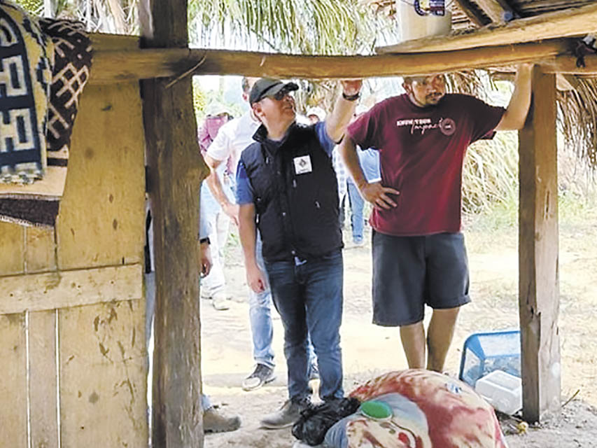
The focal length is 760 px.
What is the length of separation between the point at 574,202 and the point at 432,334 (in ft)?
36.4

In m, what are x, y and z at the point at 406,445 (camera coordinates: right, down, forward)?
(0.33, 0.67, 2.31)

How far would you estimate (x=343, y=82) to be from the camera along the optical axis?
12.1 feet

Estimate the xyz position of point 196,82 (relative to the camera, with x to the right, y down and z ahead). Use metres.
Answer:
(-1.88, -2.60, 14.09)

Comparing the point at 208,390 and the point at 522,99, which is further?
the point at 208,390

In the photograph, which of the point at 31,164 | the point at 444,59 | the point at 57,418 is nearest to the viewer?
the point at 31,164

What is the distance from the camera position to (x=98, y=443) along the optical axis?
9.13 feet

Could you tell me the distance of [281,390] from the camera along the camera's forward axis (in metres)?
5.16

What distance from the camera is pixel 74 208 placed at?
270cm

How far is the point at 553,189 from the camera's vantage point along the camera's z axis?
415cm

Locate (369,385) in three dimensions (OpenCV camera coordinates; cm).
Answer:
(25, 57, 271)

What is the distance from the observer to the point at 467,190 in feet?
40.5

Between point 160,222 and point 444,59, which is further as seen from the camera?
point 444,59

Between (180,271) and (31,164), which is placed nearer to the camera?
(31,164)

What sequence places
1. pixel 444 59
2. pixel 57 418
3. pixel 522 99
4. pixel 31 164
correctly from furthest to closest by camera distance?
pixel 522 99 → pixel 444 59 → pixel 57 418 → pixel 31 164

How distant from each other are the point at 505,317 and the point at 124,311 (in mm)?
5488

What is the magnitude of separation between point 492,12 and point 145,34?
6.08 ft

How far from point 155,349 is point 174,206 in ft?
1.77

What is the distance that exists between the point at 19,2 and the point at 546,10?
783 cm

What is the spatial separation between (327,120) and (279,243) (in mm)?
714

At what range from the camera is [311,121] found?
21.8 feet

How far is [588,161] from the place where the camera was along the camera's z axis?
518 centimetres

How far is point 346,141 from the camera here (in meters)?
4.32
